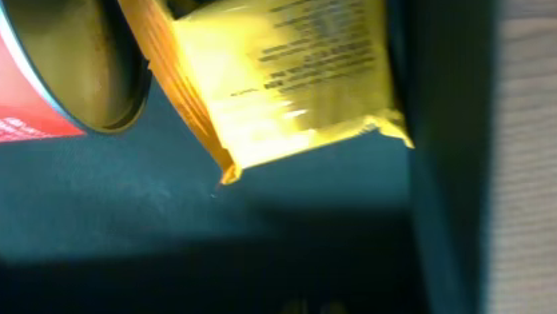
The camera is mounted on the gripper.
From where this photo was taken, how far away is the spot at (x=193, y=28) (cm)? Number only. 11.7
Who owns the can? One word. Unknown
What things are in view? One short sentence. A yellow packet and a red can are in a dark box on a wood-look surface.
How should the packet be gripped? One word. Gently
